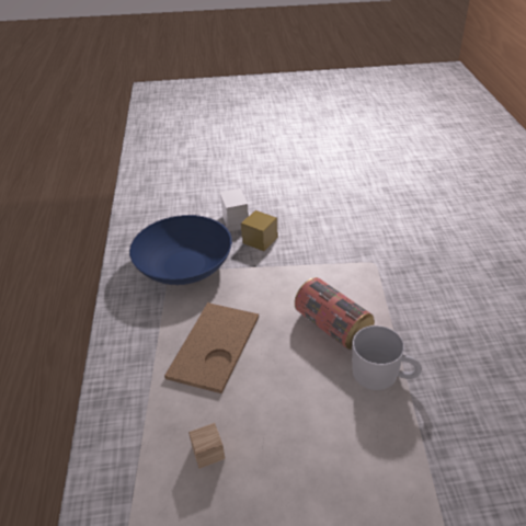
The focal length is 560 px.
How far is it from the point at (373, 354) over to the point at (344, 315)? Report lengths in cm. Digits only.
7.8

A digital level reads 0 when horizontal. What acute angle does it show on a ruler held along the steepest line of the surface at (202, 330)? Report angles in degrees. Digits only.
0

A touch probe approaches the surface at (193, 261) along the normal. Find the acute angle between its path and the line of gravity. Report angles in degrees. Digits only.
0

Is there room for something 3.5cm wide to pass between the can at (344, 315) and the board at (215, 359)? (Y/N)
Y

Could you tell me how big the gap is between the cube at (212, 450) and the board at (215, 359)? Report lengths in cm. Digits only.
7.1

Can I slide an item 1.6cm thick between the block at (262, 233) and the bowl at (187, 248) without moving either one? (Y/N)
Y

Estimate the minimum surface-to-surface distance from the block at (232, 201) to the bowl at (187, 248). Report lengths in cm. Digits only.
3.5

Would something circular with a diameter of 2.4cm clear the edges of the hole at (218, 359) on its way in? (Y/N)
Y

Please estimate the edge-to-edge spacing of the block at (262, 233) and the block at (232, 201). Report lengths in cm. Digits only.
1.7

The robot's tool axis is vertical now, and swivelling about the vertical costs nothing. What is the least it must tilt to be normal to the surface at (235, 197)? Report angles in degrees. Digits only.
0

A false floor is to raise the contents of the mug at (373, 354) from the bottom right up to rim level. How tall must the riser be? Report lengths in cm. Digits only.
5.7

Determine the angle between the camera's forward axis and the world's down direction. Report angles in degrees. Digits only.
49

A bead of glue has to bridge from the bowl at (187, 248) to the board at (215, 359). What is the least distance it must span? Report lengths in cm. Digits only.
4.2

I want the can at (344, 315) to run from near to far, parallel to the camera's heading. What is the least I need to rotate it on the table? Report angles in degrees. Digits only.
39

